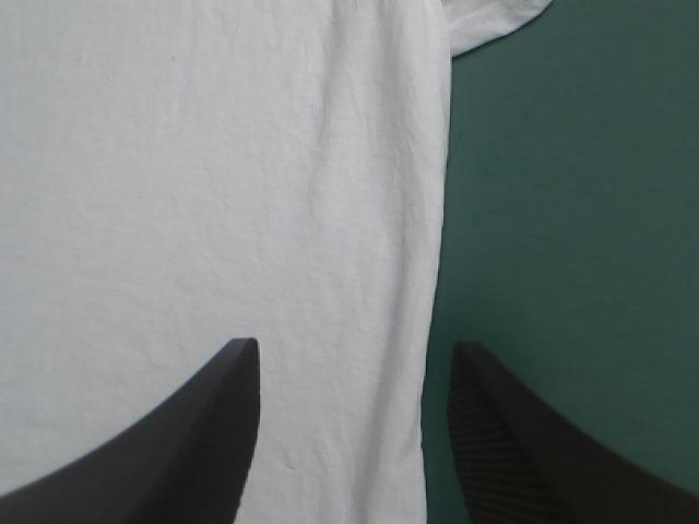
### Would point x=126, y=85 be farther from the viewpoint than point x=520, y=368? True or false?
true

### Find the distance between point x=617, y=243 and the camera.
around 28.1 centimetres

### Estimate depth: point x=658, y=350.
around 27.0 centimetres

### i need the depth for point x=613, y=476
around 7.1 centimetres

